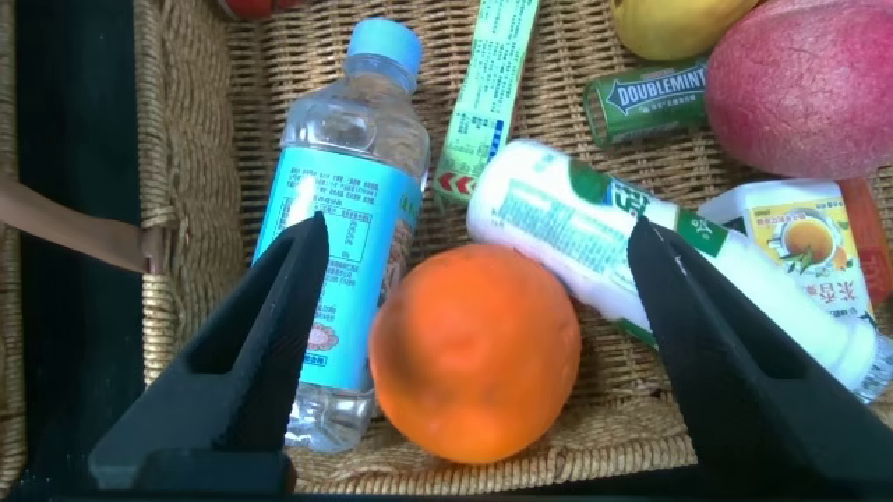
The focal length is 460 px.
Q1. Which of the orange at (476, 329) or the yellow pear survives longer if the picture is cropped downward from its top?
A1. the orange

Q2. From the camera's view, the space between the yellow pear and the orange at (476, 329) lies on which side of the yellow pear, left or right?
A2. left

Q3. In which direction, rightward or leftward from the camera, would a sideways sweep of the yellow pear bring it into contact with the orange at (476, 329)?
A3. leftward

